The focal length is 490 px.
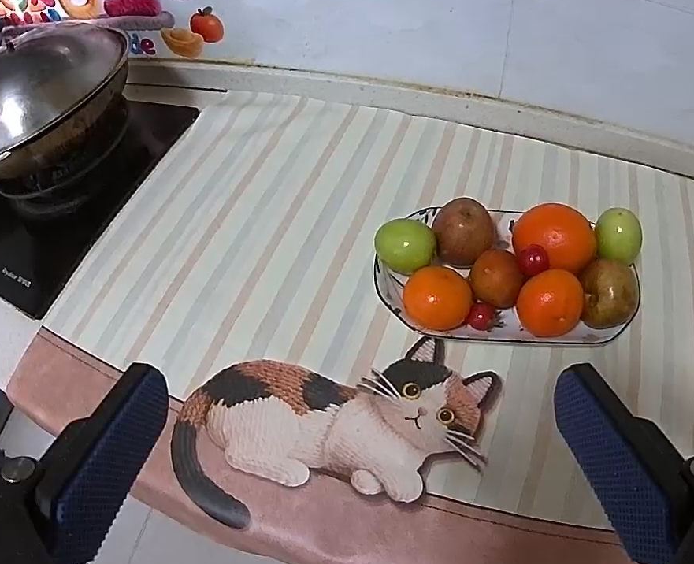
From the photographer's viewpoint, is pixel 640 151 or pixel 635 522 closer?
pixel 635 522

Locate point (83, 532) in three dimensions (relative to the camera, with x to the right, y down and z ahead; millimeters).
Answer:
(-49, 49, 72)

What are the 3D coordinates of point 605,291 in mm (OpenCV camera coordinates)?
(234, 14, 395)

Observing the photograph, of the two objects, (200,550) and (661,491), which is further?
(200,550)

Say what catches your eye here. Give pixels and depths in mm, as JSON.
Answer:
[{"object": "white oval plate", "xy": [529, 336], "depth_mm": 431}, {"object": "lid", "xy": [33, 102], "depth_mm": 460}]

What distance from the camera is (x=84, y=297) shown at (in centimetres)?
51.2

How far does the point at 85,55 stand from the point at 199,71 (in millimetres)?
220

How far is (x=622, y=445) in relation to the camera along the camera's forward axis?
8.1cm

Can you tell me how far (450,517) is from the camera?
1.184 feet

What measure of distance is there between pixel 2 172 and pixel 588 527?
2.416 ft

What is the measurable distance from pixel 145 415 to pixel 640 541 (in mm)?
107

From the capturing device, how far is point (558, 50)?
499 mm

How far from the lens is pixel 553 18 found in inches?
18.38

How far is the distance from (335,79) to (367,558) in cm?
59.8

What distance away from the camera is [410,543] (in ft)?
1.155

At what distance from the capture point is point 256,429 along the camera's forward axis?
0.418 meters

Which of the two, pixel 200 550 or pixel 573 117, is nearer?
pixel 573 117

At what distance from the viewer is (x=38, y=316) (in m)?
0.496
